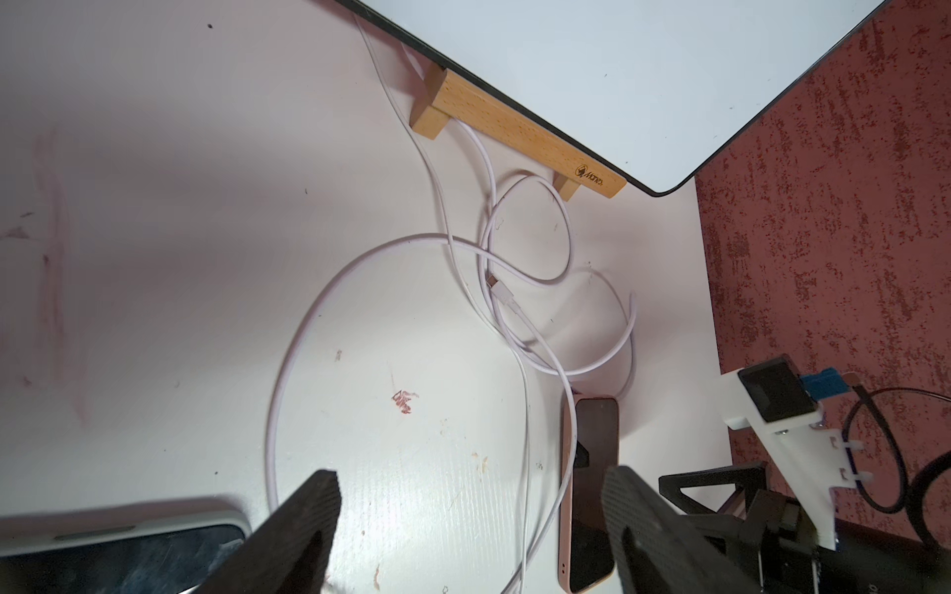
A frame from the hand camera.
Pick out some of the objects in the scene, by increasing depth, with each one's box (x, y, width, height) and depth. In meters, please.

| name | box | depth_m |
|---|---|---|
| wooden stand | [410, 63, 216, 137] | 0.194 |
| white board | [362, 0, 520, 194] | 0.246 |
| smartphone | [558, 394, 61, 200] | 0.288 |

